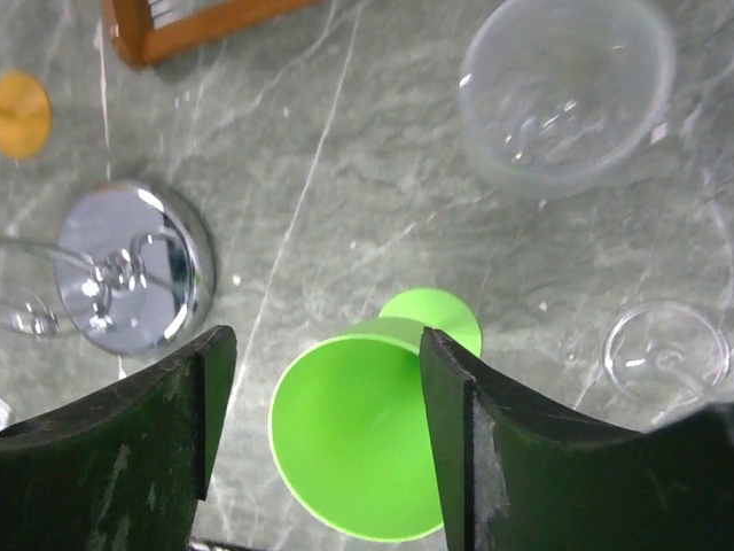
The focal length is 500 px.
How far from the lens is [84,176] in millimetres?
409

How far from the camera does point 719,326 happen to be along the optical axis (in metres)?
0.304

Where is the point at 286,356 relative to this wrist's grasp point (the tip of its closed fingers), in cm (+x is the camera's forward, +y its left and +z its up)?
(23.0, 5.0, -4.4)

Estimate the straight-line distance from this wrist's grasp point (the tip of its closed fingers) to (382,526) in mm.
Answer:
94

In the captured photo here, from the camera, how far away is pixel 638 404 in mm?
320

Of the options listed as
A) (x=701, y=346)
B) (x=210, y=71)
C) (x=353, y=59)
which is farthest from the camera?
(x=210, y=71)

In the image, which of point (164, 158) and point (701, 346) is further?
point (164, 158)

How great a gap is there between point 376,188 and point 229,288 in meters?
0.139

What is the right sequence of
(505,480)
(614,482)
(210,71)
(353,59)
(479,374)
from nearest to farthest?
(614,482) < (505,480) < (479,374) < (353,59) < (210,71)

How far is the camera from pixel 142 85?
385mm

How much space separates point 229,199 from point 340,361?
8.13 inches

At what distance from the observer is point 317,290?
0.367 m

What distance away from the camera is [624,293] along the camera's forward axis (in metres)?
0.315

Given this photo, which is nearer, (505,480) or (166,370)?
(505,480)

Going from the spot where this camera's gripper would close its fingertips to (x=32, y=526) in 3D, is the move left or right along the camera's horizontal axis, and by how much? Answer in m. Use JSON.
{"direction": "left", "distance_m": 0.026}

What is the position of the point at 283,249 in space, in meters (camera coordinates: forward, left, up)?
(0.369, 0.063, 0.019)

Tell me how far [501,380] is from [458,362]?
12 mm

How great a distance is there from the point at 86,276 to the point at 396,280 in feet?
0.824

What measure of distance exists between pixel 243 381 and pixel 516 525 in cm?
34.9

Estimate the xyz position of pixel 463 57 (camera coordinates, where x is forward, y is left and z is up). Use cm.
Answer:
(32.3, -6.2, 14.1)

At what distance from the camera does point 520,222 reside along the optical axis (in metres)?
0.326

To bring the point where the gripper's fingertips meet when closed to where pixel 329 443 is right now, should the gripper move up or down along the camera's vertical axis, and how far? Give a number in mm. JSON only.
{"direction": "down", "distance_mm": 56}

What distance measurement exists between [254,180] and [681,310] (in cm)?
29.7

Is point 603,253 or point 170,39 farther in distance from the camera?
point 170,39

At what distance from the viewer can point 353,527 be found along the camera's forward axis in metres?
0.195

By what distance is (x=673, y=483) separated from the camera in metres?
0.039

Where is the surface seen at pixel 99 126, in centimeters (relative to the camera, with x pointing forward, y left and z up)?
(40.0, 22.2, 12.3)
